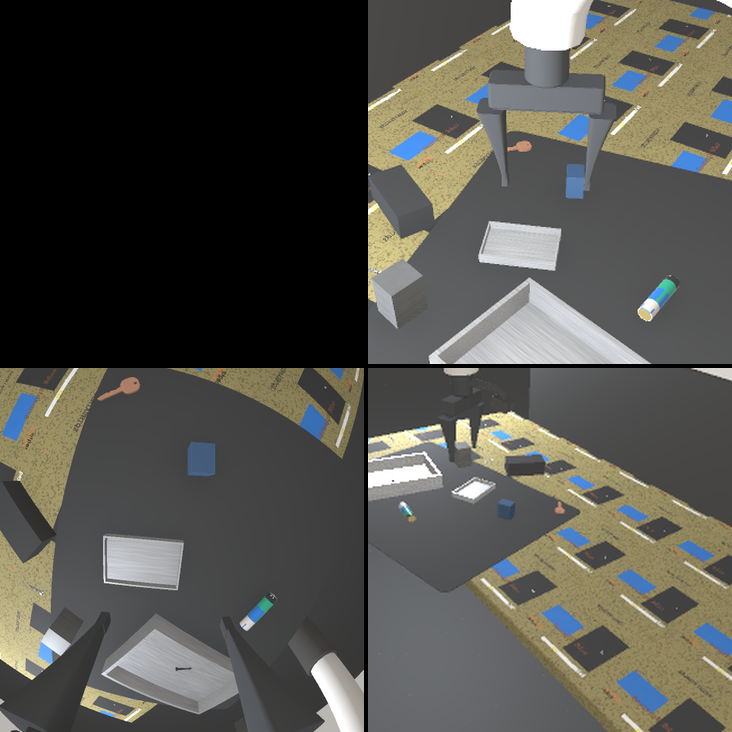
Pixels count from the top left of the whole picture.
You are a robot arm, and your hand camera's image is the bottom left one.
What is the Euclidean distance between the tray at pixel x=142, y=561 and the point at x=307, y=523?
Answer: 23.6 centimetres.
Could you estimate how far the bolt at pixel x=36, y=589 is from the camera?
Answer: 24.5 centimetres.
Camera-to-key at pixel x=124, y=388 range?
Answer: 17.5 centimetres.
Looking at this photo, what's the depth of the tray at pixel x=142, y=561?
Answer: 24.3 centimetres.
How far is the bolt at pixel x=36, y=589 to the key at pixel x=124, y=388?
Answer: 30.8 centimetres.
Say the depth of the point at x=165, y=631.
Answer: 25.0 centimetres.
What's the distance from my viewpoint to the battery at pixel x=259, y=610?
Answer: 26.5 centimetres.
